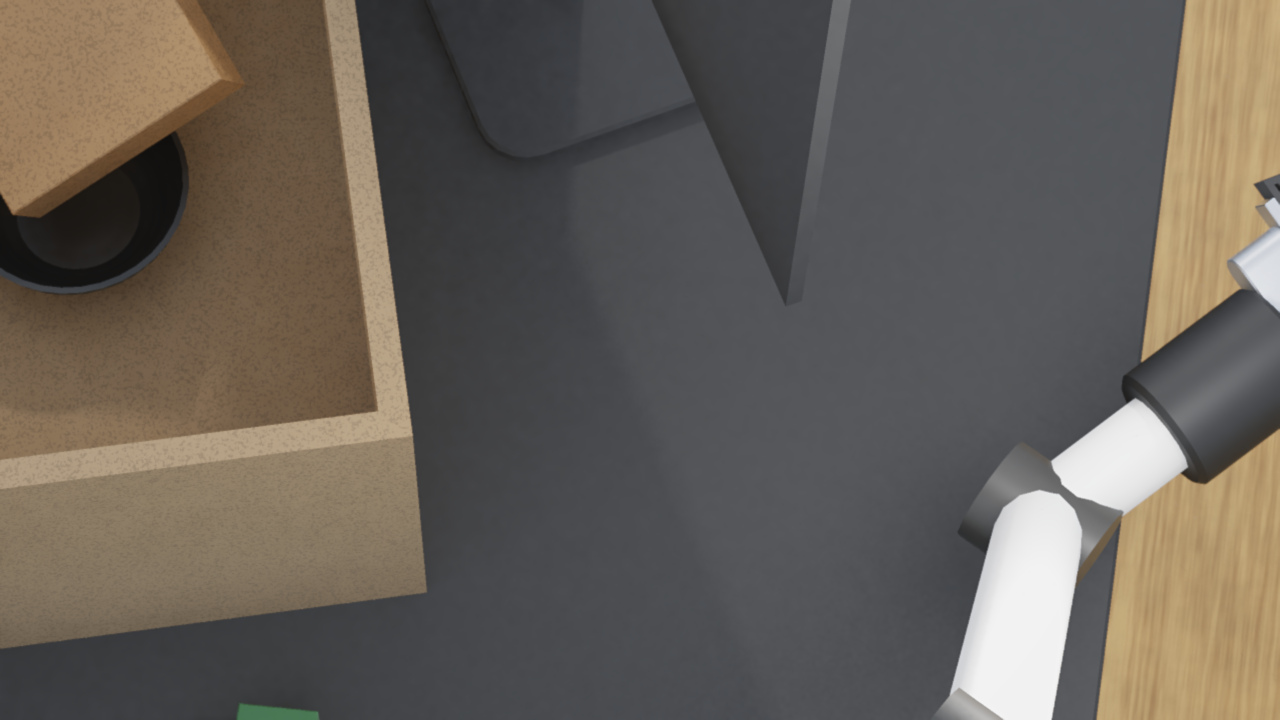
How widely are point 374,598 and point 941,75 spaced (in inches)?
15.71

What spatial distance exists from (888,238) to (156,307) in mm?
367

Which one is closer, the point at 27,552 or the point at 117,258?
the point at 27,552

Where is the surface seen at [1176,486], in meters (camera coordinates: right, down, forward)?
(0.401, 0.095, 2.920)

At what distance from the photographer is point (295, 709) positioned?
1.84m

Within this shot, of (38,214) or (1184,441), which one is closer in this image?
(1184,441)

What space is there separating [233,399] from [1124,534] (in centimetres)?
113.9

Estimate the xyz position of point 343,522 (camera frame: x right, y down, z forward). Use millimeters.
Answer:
(-135, 74, 1775)

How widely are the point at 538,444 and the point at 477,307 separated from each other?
0.08 metres

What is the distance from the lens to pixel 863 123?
6.509ft

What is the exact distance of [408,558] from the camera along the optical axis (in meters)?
1.84

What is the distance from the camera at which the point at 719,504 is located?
1.91 metres

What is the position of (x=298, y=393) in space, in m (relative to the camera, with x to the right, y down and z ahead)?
(-0.168, 0.016, 1.921)

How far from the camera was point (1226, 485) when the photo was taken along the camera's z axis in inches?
115.00

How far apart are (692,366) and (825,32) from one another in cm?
42.3

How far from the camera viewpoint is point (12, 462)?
1.68 meters

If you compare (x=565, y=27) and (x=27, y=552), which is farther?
(x=565, y=27)

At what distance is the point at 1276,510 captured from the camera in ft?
9.56

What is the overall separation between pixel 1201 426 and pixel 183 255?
516 mm

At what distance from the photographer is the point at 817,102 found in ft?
5.22

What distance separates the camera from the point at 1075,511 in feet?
5.86
